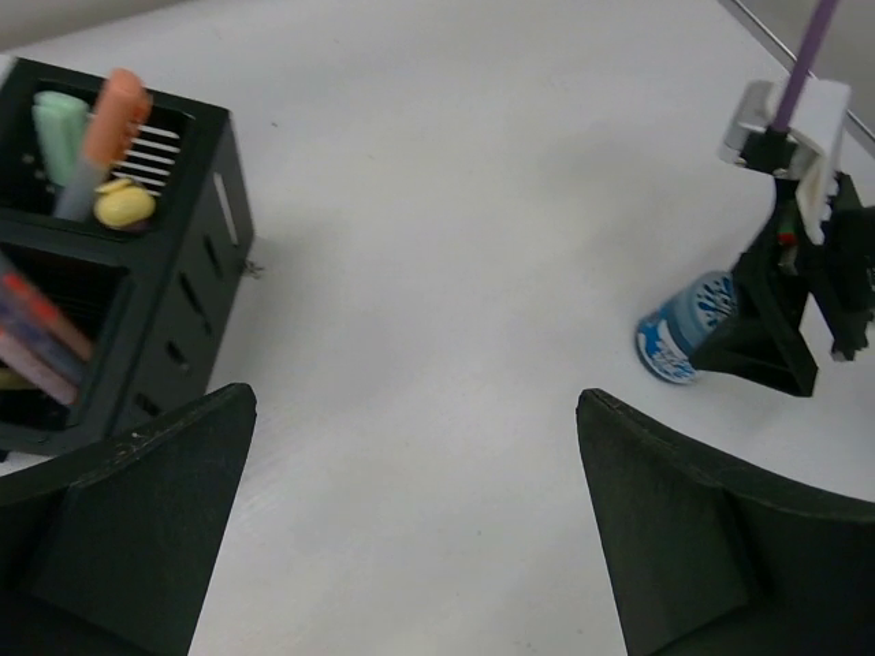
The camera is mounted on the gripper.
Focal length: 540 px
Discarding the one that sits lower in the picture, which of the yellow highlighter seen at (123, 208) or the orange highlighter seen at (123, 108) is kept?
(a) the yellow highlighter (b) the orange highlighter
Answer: (b)
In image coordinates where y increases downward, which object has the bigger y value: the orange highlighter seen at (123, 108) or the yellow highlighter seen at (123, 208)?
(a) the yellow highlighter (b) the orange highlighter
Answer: (a)
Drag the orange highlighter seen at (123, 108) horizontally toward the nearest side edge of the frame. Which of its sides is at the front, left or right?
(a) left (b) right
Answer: (a)
